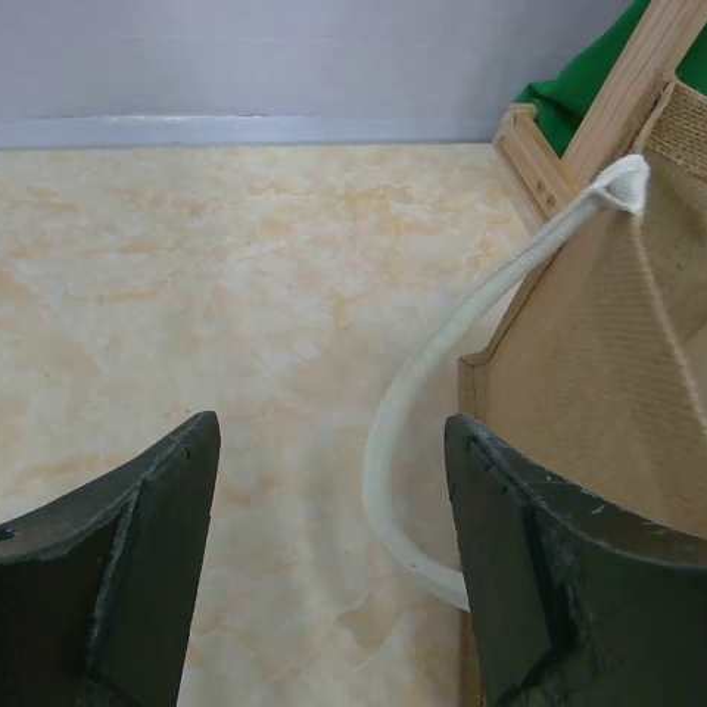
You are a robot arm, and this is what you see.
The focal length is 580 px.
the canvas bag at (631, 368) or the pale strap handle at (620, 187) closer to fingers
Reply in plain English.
The answer is the canvas bag.

